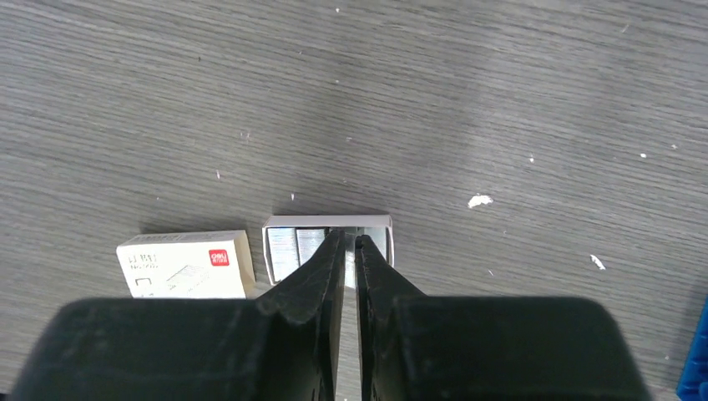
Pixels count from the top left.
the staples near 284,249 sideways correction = left 3 centimeters
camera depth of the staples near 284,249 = 16 centimeters
